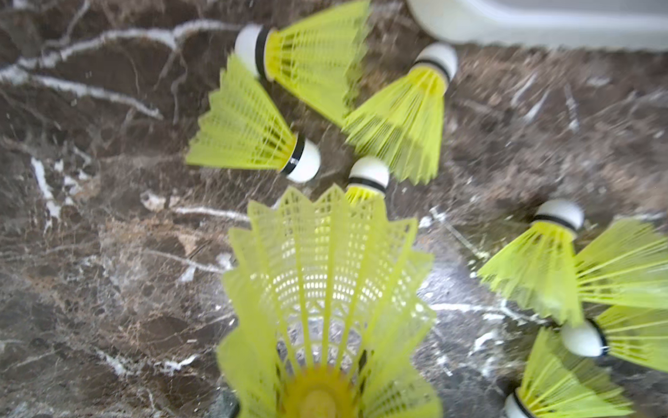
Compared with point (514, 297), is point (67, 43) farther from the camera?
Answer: no
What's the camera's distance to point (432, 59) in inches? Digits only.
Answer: 7.0
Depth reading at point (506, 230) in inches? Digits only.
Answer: 9.3
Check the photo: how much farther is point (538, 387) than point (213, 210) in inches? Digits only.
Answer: 1.6
